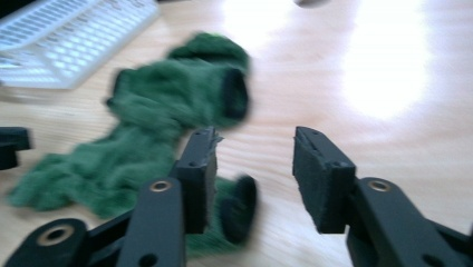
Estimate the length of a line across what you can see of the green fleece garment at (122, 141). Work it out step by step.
Physical size ≈ 25.4 cm
Edges: (39, 209), (240, 48)
Size in pixels = √((240 - 39)² + (209 - 48)²) = 258 px
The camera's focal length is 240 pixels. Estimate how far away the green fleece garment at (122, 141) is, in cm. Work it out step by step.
Distance from the camera = focal length · physical size / size in pixels = 240 · 25.4 / 258 = 23.6 cm
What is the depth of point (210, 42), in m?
0.292
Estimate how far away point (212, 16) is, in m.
0.439
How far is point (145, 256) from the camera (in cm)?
4.9
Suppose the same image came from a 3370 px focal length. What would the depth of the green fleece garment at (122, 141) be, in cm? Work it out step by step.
Distance from the camera = focal length · physical size / size in pixels = 3370 · 25.4 / 258 = 331.8 cm
